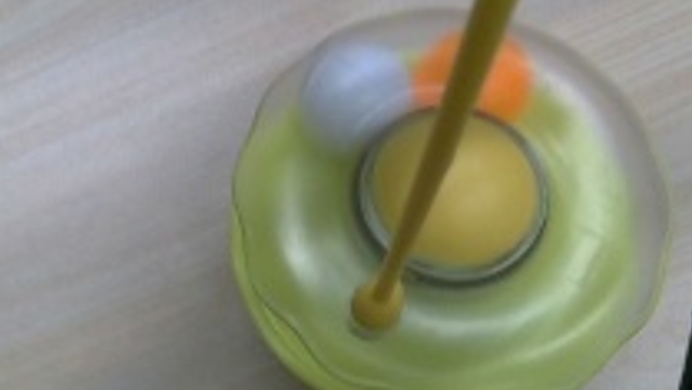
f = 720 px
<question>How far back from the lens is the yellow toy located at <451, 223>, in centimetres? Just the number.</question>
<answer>13.8</answer>
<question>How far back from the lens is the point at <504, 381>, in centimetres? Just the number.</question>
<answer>14.1</answer>
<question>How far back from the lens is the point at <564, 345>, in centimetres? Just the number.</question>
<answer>14.1</answer>
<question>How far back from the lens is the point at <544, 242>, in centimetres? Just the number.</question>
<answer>14.3</answer>
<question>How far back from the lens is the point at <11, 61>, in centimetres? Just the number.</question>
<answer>19.8</answer>
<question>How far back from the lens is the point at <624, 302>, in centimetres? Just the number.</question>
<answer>14.6</answer>
